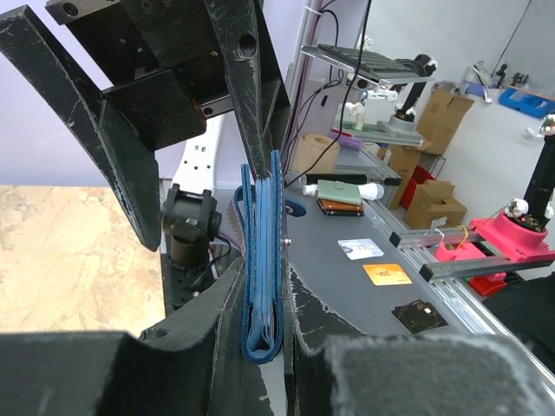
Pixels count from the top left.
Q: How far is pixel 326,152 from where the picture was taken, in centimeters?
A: ~92.5 centimeters
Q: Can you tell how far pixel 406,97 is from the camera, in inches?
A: ~58.7 inches
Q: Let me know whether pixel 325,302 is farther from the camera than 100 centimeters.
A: no
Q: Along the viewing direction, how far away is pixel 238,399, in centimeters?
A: ~9.6 centimeters
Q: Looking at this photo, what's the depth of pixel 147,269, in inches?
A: ~22.3 inches
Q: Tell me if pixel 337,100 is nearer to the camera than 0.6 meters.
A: no
